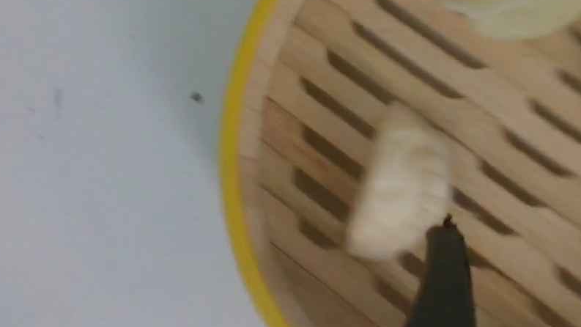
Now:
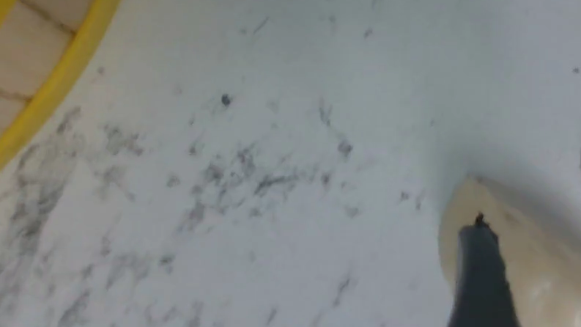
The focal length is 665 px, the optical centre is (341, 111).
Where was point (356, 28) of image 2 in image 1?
out of view
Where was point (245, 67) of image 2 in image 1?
out of view
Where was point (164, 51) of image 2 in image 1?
out of view
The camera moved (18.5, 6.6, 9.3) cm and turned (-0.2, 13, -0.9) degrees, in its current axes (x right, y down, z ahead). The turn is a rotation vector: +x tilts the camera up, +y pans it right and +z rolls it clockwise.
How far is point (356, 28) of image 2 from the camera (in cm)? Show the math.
Same point in image 1: out of view, so can't triangulate
Depth by eye ≈ 16.2 cm
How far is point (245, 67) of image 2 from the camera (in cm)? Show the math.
Same point in image 1: out of view, so can't triangulate
Depth by eye ≈ 16.0 cm
